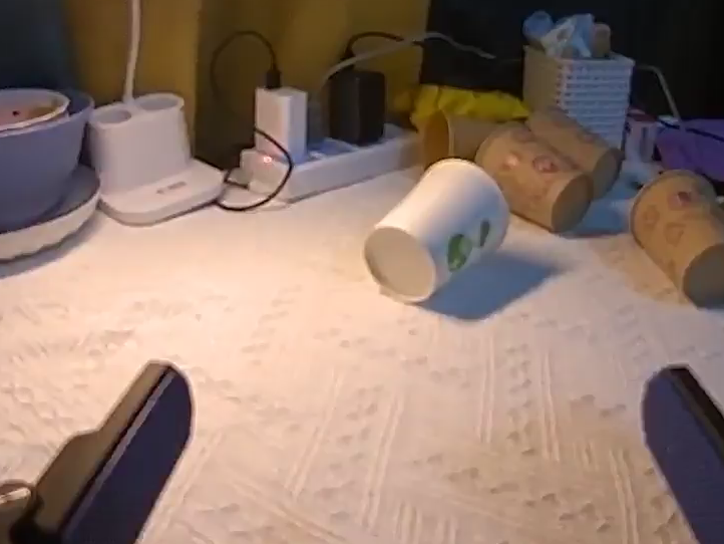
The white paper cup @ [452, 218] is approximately 2 inches in width.
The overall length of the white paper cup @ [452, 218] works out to 4 inches.
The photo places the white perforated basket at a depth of 25 inches.
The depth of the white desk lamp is 19 inches.
